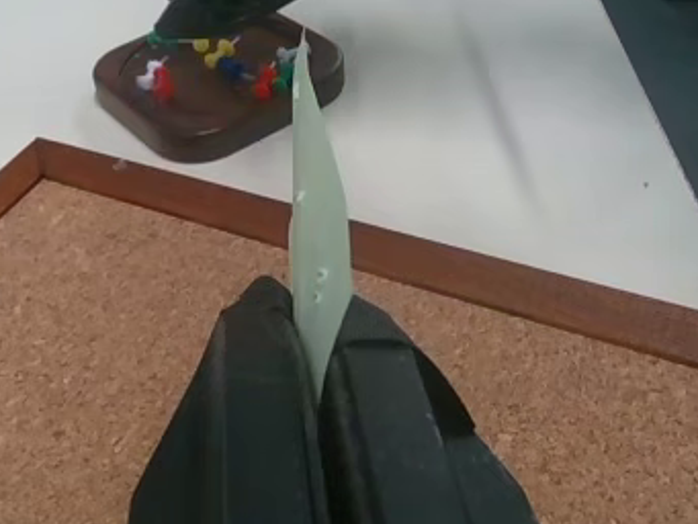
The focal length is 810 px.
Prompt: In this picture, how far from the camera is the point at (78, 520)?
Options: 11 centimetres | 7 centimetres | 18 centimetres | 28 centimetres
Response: 18 centimetres

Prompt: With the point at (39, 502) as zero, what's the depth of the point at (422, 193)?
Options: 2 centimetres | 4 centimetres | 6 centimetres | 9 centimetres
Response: 9 centimetres

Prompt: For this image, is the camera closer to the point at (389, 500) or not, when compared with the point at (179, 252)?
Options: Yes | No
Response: Yes

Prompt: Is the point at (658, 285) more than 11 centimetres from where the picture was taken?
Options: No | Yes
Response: Yes

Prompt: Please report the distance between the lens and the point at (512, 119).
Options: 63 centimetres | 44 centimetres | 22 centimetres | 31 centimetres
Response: 31 centimetres

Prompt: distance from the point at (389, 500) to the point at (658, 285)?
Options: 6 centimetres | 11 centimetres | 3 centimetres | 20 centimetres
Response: 20 centimetres

